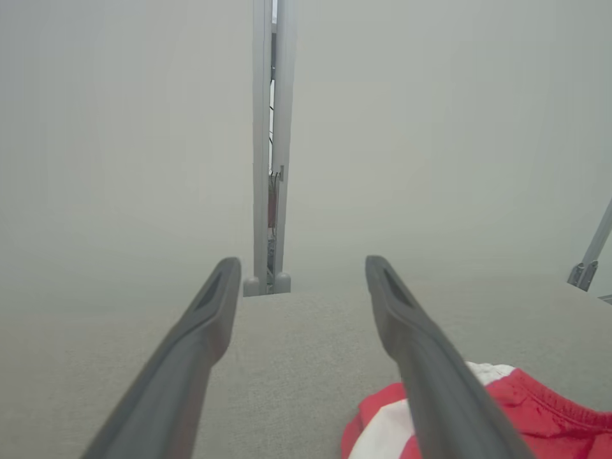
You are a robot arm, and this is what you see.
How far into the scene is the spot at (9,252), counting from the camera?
22.9 inches
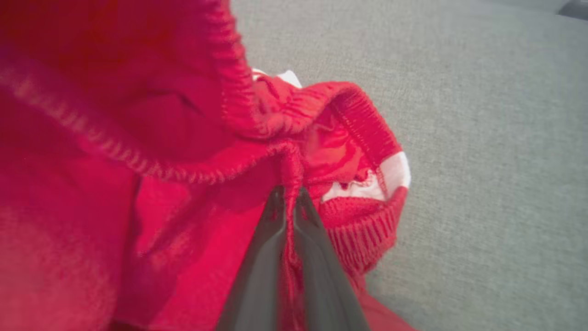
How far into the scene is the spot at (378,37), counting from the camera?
6.8 inches
